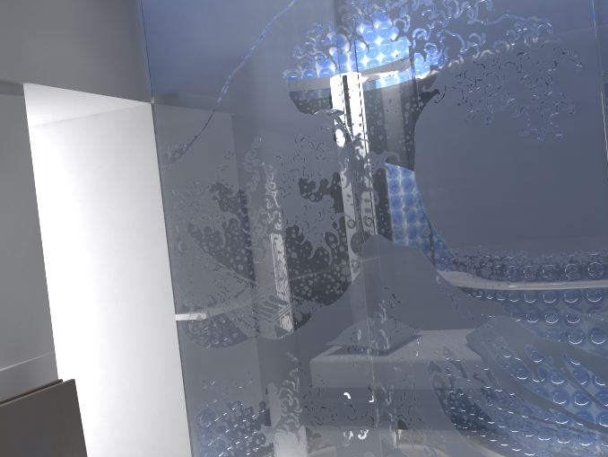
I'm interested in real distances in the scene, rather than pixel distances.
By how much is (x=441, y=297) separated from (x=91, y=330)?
6.40ft

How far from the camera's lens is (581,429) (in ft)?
11.0

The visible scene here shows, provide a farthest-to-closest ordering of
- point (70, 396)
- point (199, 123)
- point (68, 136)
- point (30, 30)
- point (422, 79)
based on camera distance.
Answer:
point (68, 136) → point (199, 123) → point (422, 79) → point (30, 30) → point (70, 396)

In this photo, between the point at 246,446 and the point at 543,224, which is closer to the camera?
the point at 543,224

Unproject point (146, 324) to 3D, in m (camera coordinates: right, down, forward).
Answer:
(-0.84, 0.51, 4.17)

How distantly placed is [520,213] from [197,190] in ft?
5.10

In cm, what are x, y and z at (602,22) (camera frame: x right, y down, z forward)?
(116, -80, 321)

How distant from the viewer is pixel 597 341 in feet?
10.9

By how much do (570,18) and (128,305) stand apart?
2536 millimetres

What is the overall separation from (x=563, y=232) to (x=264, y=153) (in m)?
1.40

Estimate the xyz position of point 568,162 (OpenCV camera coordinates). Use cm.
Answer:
(107, -26, 331)

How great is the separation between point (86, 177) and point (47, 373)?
4.65 ft

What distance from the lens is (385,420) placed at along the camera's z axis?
366 centimetres

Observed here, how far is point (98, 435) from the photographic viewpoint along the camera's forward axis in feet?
14.2

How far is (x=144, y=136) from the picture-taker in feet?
13.4

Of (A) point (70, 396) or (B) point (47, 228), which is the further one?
(B) point (47, 228)

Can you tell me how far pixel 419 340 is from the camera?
3581mm

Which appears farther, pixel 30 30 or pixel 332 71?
pixel 332 71

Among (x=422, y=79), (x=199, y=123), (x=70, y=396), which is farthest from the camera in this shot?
(x=199, y=123)

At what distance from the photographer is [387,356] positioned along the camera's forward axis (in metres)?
3.64

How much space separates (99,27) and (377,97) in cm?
134

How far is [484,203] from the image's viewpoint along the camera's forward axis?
3.44m

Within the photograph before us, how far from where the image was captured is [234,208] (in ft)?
12.8
